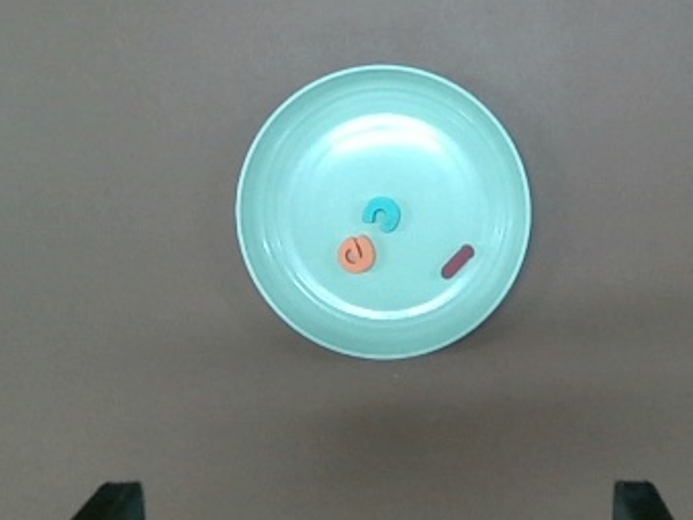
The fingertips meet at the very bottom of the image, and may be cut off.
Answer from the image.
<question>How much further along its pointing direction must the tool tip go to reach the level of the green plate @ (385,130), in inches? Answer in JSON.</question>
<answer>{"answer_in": 15.3}</answer>
